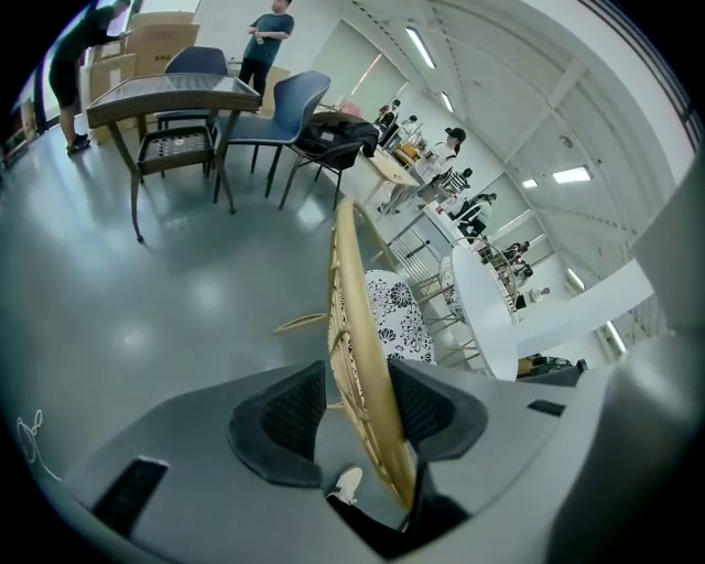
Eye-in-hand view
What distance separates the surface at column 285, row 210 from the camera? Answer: 105.2 centimetres.
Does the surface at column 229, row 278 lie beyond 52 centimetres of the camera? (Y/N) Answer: Y.
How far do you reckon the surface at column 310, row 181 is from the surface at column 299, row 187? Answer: 19.1 centimetres.
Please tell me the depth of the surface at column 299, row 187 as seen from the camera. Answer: 122.8 centimetres.
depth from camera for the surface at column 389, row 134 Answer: 410.1 centimetres.
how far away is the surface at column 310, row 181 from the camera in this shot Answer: 134.6 centimetres.
